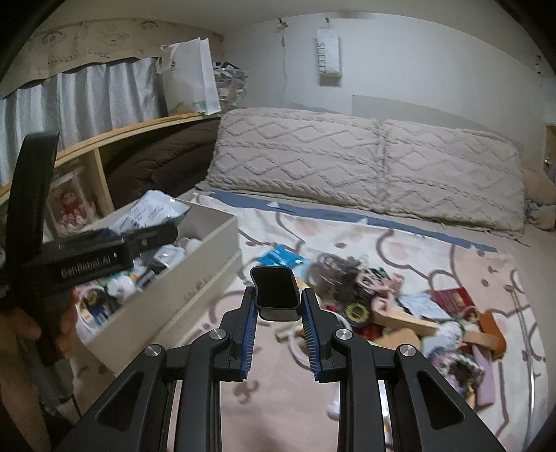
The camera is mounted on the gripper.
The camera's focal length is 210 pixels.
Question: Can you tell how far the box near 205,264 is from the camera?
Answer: Around 30.6cm

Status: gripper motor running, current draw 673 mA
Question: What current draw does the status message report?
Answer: 673 mA

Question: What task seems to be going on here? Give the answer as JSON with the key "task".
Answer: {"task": "sorting or picking up a pile of mixed items on a bed"}

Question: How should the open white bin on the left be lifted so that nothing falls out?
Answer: Keep it level, supporting both sides

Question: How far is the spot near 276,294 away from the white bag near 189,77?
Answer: Around 98.3cm

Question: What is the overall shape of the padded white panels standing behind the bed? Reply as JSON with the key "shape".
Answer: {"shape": "rectangular"}

